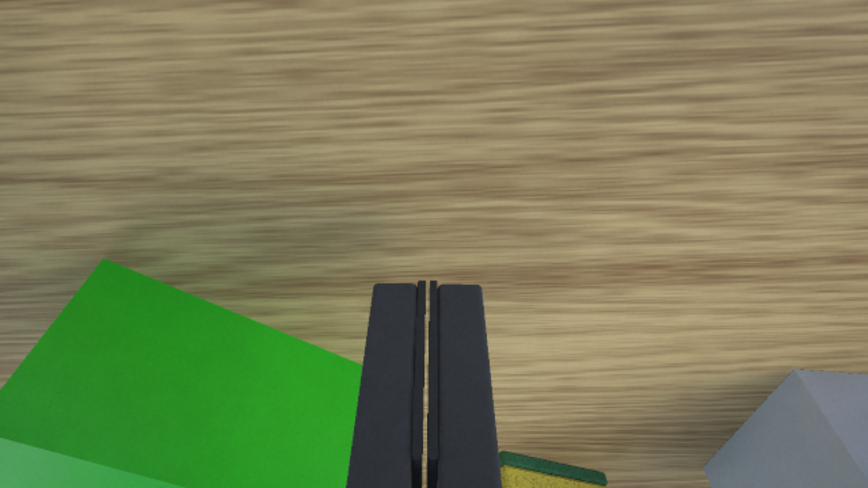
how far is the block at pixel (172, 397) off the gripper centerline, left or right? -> Left by 7.0 cm.
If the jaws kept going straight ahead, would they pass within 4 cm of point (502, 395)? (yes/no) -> No.
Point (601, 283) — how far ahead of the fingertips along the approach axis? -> 3.1 cm.
